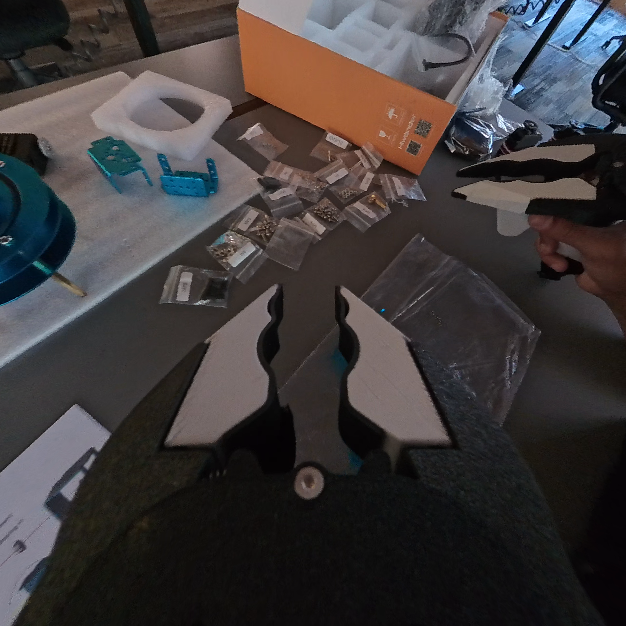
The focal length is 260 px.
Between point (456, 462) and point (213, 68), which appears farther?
point (213, 68)

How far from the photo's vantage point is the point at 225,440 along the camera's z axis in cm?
6.3

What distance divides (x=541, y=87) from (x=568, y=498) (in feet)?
10.824

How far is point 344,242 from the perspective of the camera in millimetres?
303

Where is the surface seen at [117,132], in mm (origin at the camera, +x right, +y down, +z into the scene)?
(-227, -209, 304)

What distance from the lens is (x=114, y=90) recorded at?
1.132 feet

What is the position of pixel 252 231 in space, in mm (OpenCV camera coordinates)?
(-66, -88, 286)

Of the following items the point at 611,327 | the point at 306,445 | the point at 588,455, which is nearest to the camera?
the point at 306,445

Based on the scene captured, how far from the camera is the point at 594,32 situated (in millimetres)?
2826

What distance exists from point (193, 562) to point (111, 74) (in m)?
0.545

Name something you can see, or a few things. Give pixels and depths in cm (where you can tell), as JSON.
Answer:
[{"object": "dark grey table", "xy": [440, 210], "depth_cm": 34.5}, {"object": "open orange-sided box", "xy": [338, 88], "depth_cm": 32.4}, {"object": "white foam sheet", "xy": [111, 220], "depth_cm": 26.7}, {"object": "large clear bag", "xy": [457, 321]}]

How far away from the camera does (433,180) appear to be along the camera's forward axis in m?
0.367

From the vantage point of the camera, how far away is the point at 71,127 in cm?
30.8

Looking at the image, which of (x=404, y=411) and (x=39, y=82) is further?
(x=39, y=82)

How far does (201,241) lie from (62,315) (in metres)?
0.133

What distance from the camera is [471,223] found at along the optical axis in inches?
13.52

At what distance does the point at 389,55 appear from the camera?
1.165 feet

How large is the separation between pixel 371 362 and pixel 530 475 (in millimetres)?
44
